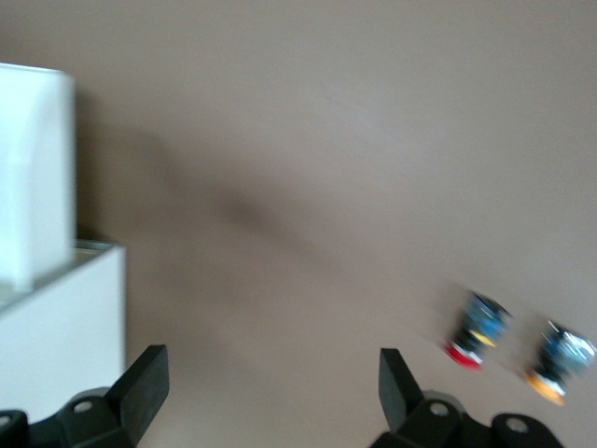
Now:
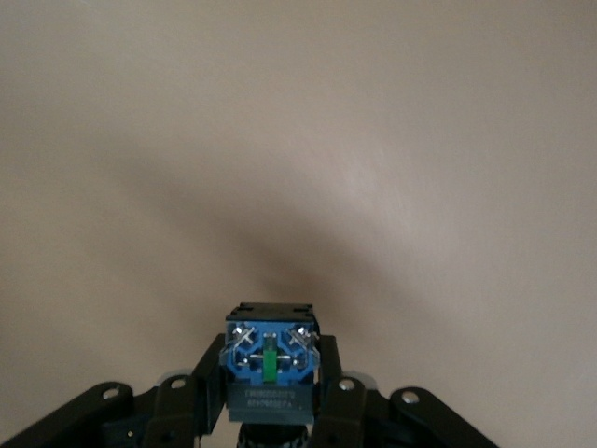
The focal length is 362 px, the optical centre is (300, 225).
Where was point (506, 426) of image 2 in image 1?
[532, 238]
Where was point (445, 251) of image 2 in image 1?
[501, 126]
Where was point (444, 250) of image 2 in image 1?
[500, 125]
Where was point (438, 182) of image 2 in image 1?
[499, 78]
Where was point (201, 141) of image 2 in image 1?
[335, 53]
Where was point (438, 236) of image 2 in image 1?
[497, 116]
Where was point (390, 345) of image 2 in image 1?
[462, 192]
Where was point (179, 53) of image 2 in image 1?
out of view
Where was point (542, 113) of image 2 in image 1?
[573, 24]
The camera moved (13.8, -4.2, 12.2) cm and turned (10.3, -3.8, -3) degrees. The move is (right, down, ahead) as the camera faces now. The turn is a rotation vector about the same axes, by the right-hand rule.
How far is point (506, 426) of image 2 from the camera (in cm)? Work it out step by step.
Same point in image 1: (532, 238)
Lens distortion: small
With the camera's turn undone = (532, 238) rotated by (-10.3, 3.8, 3) degrees = (572, 320)
Parallax in y = 320 − 426 = -106 px
Pixels from centre = 320 − 225 = 95 px
Depth = (focal length × move down − pixels from centre × move ahead) / parallax = (362 × (-4.2) − 95 × 12.2) / (-106) = (-1520.4 − 1159) / (-106) = -2679.4 / (-106) = 25.3 cm
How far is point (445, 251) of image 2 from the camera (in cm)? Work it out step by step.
Same point in image 1: (501, 126)
Lens distortion: small
With the camera's turn undone = (501, 126) rotated by (-10.3, 3.8, 3) degrees = (530, 202)
Parallax in x = 530 − 445 = 85 px
Pixels from centre = 530 − 300 = 230 px
Depth = (focal length × move right − pixels from centre × move ahead) / parallax = (362 × 13.8 − 230 × 12.2) / 85 = (4995.6 − 2806) / 85 = 2189.6 / 85 = 25.8 cm
